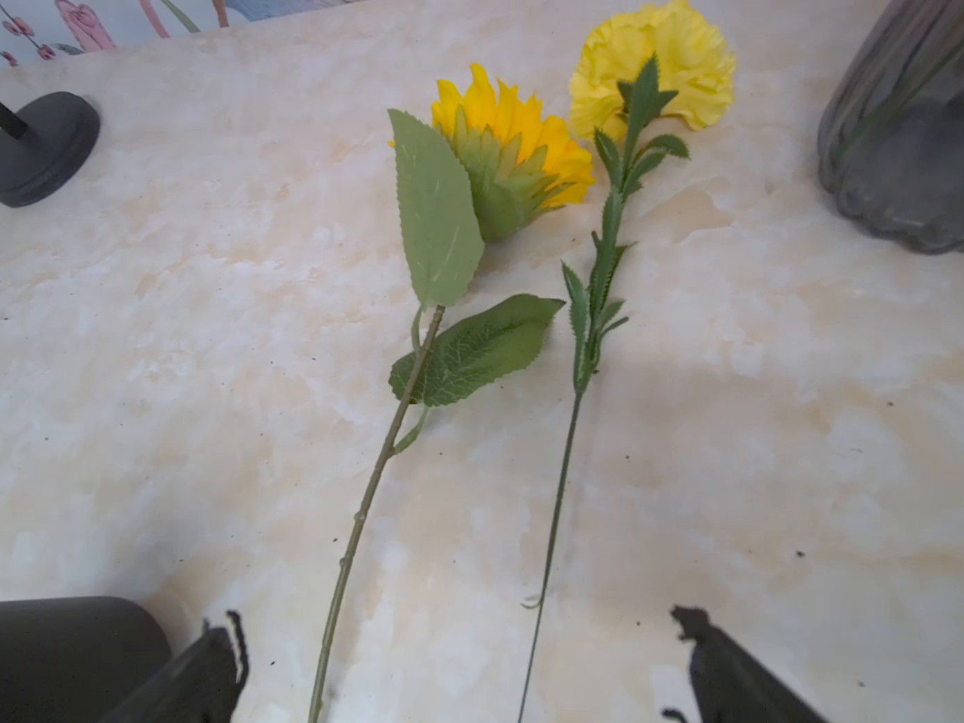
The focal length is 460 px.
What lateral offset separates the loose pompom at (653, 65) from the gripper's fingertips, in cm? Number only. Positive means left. -8.9
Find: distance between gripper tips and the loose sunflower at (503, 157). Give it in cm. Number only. 19.0
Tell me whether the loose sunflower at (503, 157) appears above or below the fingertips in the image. Above
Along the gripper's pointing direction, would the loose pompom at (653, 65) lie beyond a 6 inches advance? Yes
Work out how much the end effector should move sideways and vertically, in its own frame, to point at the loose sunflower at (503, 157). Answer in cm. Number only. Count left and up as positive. [-1.7, 8.5]
